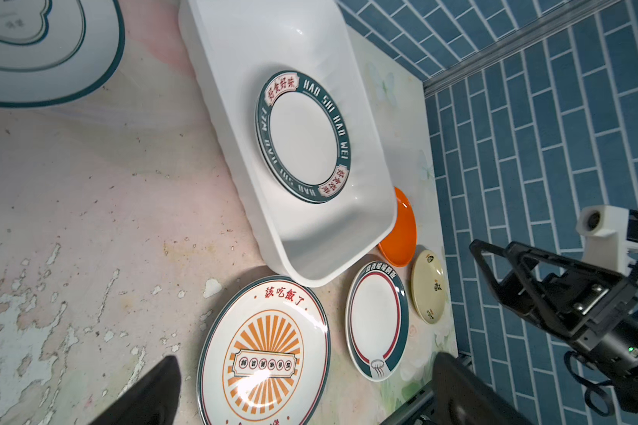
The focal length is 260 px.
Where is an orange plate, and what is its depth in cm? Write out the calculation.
Pixel: (397, 247)
Endpoints: (391, 264), (409, 203)
Apparent span = sqrt((409 - 391)**2 + (264 - 203)**2) = 64 px
Physical span ~ 13.3 cm
Distance from the camera = focal length * physical span / apparent span = 260 * 13.3 / 64 = 54.0 cm
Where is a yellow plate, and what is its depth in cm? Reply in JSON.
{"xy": [428, 270], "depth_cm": 60.2}
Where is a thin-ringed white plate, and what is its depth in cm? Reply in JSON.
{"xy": [265, 358], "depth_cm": 31.6}
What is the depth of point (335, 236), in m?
0.403
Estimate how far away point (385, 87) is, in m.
0.597
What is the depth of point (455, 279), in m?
0.732
